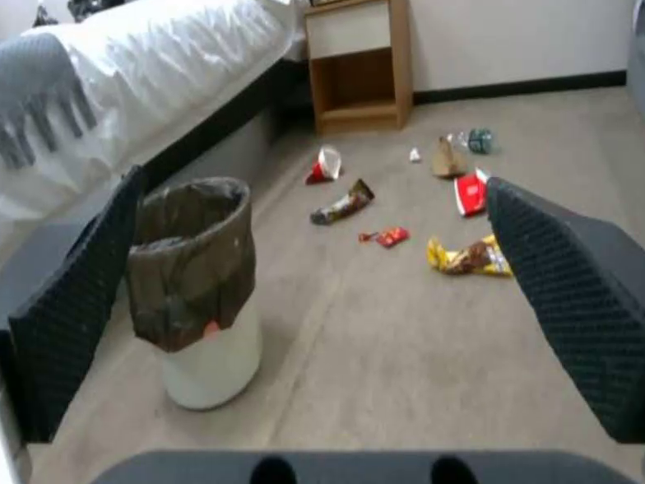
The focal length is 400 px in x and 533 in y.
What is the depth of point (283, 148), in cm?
181.1
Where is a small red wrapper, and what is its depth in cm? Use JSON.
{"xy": [391, 236], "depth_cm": 103.6}
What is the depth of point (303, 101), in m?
2.148
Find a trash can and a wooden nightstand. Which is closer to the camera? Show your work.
Trash can: at (191, 269), depth: about 62.6 cm
Wooden nightstand: at (358, 37), depth: about 164.3 cm
Comparison: 62.6 < 164.3
Answer: trash can
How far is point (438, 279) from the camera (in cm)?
87.6
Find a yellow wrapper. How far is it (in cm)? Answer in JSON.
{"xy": [484, 259], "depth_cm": 85.4}
